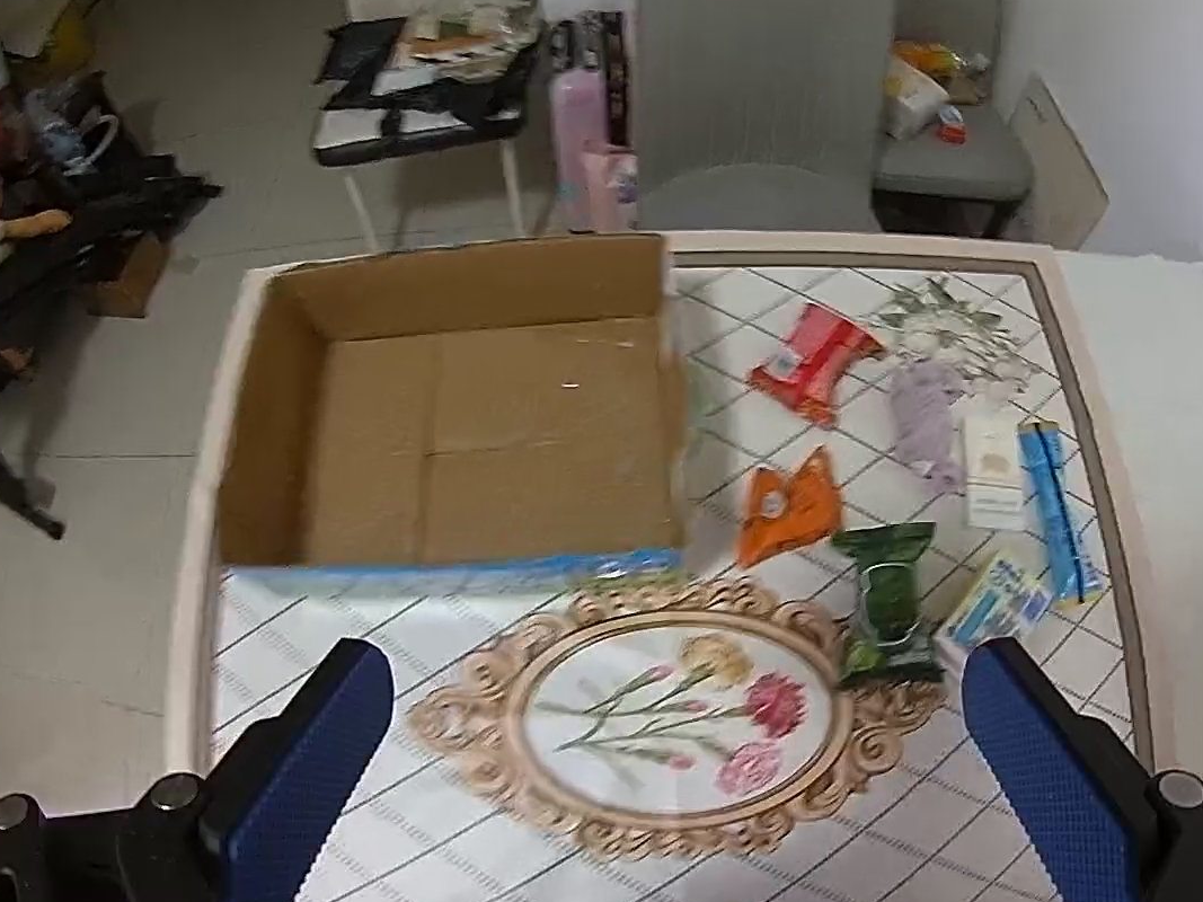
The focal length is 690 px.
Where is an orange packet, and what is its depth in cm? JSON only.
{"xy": [789, 507], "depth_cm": 55.3}
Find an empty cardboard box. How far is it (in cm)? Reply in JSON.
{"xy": [457, 417], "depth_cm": 57.3}
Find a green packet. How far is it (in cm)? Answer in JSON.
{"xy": [887, 603], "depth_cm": 52.2}
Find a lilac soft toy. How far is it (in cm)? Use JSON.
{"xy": [930, 423], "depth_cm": 59.5}
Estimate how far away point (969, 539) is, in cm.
55.3
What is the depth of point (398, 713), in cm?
47.7
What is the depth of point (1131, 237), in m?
0.933
